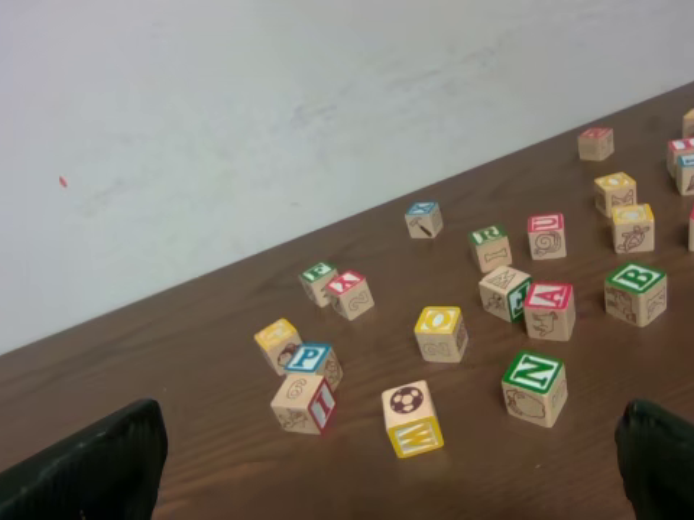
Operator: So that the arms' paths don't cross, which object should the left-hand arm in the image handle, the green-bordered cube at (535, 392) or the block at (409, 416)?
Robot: The block.
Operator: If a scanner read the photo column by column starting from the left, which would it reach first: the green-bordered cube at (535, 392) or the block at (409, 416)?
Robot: The block.
